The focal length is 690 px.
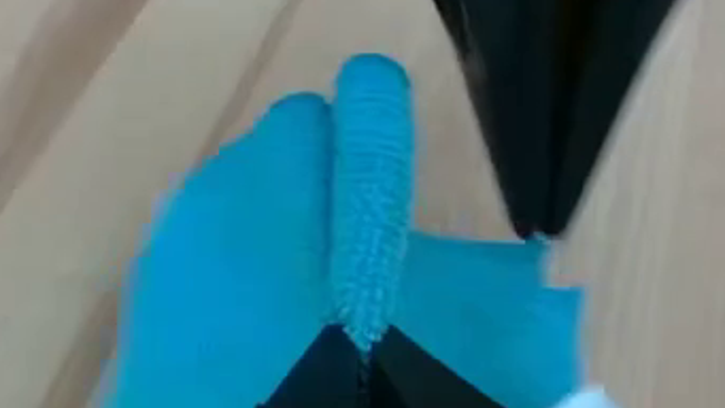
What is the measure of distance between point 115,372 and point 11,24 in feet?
0.401

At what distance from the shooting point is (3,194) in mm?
184

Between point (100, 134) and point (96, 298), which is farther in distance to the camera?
point (100, 134)

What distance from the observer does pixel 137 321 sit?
6.71 inches

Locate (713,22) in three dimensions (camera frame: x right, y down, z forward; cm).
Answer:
(13.2, -6.9, 27.9)

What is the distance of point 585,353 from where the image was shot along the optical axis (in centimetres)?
19.8

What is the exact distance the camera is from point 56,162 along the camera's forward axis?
192 millimetres

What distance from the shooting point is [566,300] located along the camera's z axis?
20.4 cm

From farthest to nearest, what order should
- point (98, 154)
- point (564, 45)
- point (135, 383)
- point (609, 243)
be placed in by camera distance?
point (609, 243), point (98, 154), point (135, 383), point (564, 45)

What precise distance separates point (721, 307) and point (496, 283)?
0.235ft

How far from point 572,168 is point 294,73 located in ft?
0.372

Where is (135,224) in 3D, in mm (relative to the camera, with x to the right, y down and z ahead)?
(-64, 6, 188)

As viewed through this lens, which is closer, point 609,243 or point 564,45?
point 564,45

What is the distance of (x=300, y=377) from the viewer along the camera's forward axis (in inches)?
3.22

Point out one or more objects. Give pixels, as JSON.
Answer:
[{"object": "blue towel", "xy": [309, 296]}]

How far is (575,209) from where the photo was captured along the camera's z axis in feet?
0.470

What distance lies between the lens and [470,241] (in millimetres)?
206

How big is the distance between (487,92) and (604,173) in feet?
0.373
